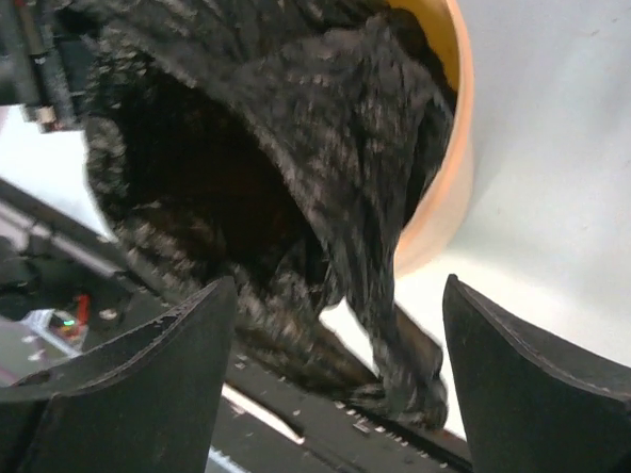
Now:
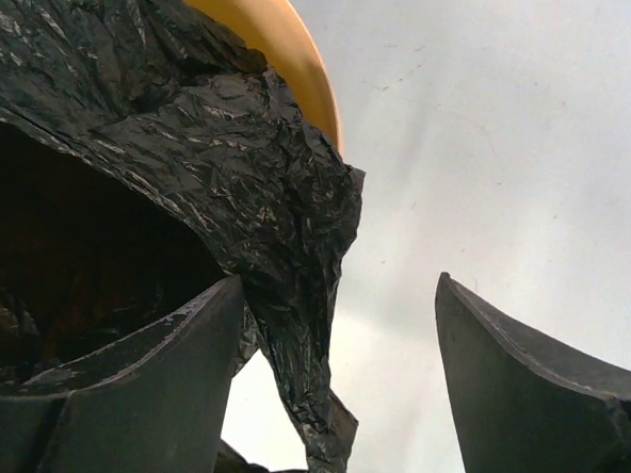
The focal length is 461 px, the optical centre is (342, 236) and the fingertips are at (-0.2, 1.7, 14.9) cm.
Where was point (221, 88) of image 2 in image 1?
[327, 38]
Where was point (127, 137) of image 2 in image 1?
[241, 80]
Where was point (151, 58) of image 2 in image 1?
[290, 24]
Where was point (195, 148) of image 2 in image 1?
[287, 86]
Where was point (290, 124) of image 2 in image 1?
[372, 60]
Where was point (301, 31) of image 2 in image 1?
out of view
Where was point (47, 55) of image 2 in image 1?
[204, 28]
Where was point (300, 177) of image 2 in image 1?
[368, 103]
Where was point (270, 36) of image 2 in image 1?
out of view
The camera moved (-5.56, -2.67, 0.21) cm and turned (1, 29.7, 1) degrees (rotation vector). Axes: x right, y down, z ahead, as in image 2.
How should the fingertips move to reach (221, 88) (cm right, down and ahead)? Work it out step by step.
In image 1: (327, 38)
Lens distortion: small
With the camera's turn undone = (327, 38) rotated by (-1, -29.7, -1) degrees = (56, 17)
Disparity in x = 56 - 221 = -165 px
Pixels from centre = 56 - 342 = -286 px
Depth = (focal length · move right - pixels from centre · move ahead) / disparity = (461 · (-5.56) - (-286) · 0.21) / (-165) = (-2563.16 - (-60.06)) / (-165) = -2503.1 / (-165) = 15.2 cm
Right of the camera = (x - centre x) · depth / focal length = (221 - 342) · 15.2 / 461 = -4.0 cm
Down from the camera = (y - centre y) · depth / focal length = (88 - 236) · 15.2 / 461 = -4.9 cm
Offset = (right, down, depth) - fingertips = (-4.0, -4.9, 15.2) - (-0.2, 1.7, 14.9) = (-3.8, -6.6, 0.3) cm
Between the fingers? no
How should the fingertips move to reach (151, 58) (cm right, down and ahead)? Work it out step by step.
In image 1: (290, 24)
Lens distortion: small
With the camera's turn undone = (290, 24) rotated by (-1, -29.7, -1) degrees = (2, -10)
Disparity in x = 2 - 151 = -149 px
Pixels from centre = 2 - 342 = -340 px
Depth = (focal length · move right - pixels from centre · move ahead) / disparity = (461 · (-5.56) - (-340) · 0.21) / (-149) = (-2563.16 - (-71.4)) / (-149) = -2491.76 / (-149) = 16.7 cm
Right of the camera = (x - centre x) · depth / focal length = (151 - 342) · 16.7 / 461 = -6.9 cm
Down from the camera = (y - centre y) · depth / focal length = (58 - 236) · 16.7 / 461 = -6.4 cm
Offset = (right, down, depth) - fingertips = (-6.9, -6.4, 16.7) - (-0.2, 1.7, 14.9) = (-6.7, -8.1, 1.8) cm
Between the fingers? no
